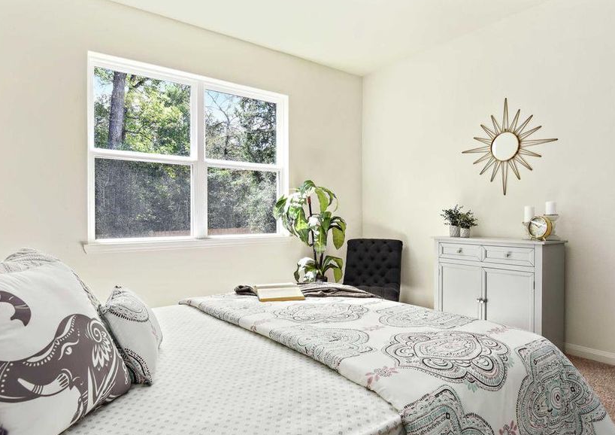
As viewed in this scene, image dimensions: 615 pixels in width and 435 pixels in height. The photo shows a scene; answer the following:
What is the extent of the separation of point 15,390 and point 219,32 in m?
3.51

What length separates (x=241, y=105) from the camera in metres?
4.00

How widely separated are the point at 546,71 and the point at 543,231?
129 centimetres

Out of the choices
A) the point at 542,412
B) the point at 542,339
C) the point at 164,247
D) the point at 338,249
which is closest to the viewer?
the point at 542,412

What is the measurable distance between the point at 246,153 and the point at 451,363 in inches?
124

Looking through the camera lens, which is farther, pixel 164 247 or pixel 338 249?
pixel 338 249

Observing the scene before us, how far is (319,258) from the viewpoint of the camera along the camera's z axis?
425cm

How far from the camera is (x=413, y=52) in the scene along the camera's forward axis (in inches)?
165

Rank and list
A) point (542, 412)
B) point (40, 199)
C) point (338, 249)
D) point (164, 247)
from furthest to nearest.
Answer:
point (338, 249) > point (164, 247) > point (40, 199) > point (542, 412)

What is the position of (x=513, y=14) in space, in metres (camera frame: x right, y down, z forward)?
(1.71, -1.68, 3.42)

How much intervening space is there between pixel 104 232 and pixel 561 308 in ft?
11.7

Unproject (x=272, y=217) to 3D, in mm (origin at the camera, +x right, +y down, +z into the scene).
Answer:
(-358, -3, 4222)

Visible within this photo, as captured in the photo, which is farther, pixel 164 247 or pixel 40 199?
pixel 164 247

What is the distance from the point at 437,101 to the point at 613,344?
2513 mm

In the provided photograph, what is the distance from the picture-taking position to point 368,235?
188 inches

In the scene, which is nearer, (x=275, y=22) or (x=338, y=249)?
(x=275, y=22)

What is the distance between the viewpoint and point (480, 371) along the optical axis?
1236mm

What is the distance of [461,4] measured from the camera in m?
3.24

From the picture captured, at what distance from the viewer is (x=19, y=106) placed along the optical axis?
2810mm

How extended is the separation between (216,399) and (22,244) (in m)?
2.44

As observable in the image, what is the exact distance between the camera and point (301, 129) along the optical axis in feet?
14.1

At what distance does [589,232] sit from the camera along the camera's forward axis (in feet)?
9.92

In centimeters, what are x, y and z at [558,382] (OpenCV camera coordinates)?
(87, 57, 141)
